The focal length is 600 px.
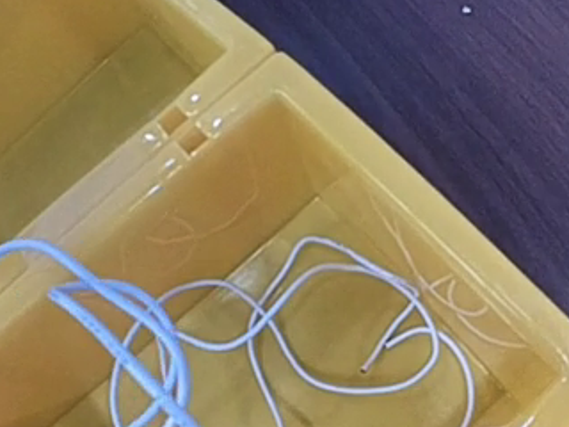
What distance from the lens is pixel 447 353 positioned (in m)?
0.195

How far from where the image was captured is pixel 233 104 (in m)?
0.157

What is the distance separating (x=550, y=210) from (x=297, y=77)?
0.375ft

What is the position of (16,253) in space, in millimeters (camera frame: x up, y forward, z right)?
(-12, 156, -74)

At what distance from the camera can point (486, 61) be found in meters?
0.234

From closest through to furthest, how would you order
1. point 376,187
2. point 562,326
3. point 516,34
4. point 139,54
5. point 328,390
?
point 562,326, point 376,187, point 328,390, point 516,34, point 139,54

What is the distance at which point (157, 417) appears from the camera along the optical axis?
0.207 meters

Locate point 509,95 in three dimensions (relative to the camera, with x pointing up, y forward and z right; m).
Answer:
(0.046, 0.227, 0.090)

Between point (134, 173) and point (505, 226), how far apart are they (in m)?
0.133

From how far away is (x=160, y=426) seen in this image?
0.205m

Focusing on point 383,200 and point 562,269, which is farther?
point 562,269

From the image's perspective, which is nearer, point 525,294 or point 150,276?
point 525,294

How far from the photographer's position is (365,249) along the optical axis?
212 millimetres

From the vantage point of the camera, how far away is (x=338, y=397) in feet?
0.655

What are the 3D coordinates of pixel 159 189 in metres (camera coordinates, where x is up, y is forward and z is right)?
(0.006, 0.154, -0.032)

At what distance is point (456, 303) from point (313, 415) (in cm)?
7.0

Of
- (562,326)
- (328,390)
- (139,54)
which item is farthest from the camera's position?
(139,54)

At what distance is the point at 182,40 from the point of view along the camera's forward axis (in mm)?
210

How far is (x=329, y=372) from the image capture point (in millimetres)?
203

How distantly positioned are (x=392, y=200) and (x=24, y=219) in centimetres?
17.8

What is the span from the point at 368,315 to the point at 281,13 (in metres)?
0.140

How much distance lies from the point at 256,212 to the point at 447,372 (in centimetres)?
8.4

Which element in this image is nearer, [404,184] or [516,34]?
[404,184]
